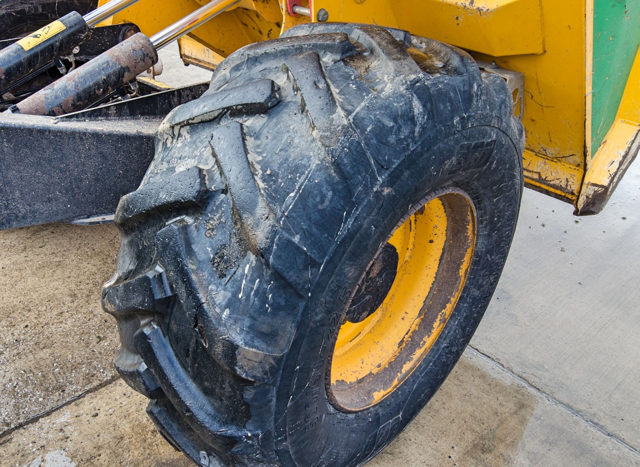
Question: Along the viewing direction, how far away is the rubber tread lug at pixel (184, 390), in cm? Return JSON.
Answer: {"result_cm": 146.5}

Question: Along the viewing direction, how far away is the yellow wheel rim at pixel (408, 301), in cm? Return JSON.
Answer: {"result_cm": 200.8}

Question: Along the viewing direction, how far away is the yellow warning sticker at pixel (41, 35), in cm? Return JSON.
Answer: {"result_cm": 188.3}

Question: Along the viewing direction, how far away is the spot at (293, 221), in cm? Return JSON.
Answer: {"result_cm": 139.6}

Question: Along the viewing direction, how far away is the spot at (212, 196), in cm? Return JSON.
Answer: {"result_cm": 141.1}

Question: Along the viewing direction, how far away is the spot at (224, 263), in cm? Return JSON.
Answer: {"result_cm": 139.7}

